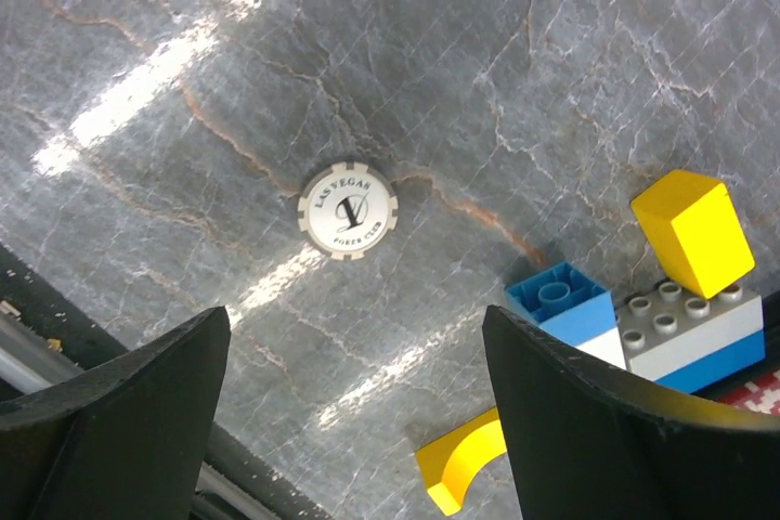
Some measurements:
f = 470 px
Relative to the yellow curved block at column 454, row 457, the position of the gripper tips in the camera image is higher.
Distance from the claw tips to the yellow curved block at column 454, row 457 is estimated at 0.128 m.
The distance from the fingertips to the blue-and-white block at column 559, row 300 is 0.093 m.
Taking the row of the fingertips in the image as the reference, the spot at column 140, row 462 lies below it.
